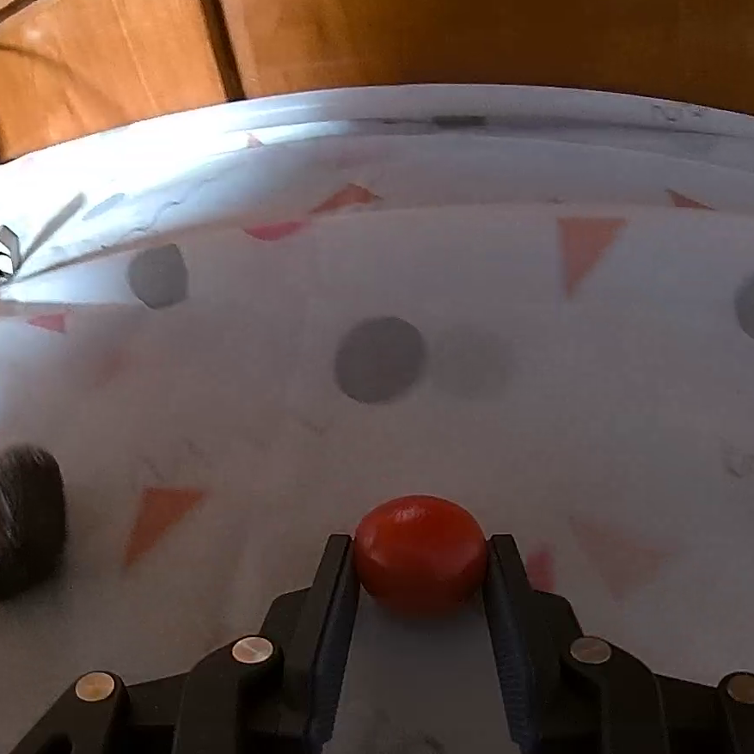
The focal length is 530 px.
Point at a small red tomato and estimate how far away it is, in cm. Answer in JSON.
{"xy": [419, 547], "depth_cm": 10.7}
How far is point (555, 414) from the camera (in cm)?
15.0
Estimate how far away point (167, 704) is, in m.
0.068
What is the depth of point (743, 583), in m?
0.113
